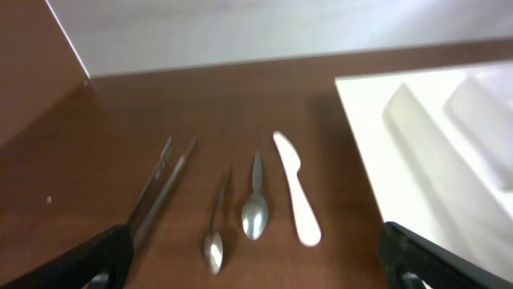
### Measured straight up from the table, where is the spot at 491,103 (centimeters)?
4.2cm

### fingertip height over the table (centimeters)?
15.5cm

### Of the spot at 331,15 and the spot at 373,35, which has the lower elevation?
the spot at 373,35

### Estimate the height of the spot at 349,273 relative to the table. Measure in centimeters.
0.0cm

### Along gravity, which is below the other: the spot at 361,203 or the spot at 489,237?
the spot at 361,203

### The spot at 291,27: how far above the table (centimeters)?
6.4cm

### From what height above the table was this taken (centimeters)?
24.2cm

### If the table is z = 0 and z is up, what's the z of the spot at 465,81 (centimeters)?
4.2cm

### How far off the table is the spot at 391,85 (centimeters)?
4.3cm

